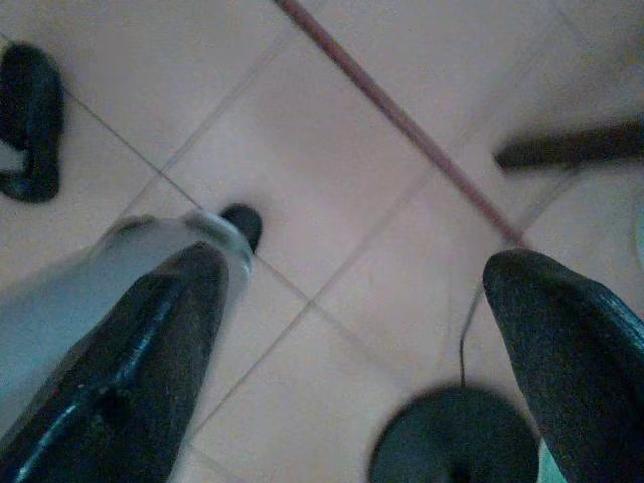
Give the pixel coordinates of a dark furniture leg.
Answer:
(575, 145)

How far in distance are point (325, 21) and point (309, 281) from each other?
0.380 m

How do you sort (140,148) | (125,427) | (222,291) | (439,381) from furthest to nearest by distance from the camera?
(439,381) → (140,148) → (222,291) → (125,427)

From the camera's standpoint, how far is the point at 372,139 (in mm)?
613

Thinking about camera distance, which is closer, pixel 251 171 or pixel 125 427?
pixel 125 427

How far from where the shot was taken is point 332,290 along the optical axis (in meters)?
0.645

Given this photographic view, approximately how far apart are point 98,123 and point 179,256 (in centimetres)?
57.2

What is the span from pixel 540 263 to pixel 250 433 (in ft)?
2.193

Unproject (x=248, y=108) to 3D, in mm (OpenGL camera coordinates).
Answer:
(-106, 183, -584)

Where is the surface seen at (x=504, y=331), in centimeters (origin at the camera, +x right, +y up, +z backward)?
(4.3, -2.2, -9.5)

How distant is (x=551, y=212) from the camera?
66.6 cm

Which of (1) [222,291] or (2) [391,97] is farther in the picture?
(2) [391,97]

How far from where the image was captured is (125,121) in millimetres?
568

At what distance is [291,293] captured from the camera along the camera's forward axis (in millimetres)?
636

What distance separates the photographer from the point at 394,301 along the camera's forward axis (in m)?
0.660

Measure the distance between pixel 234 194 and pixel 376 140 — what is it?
22.6cm

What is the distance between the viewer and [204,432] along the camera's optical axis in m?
0.643

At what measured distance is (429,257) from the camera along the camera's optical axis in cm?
65.5
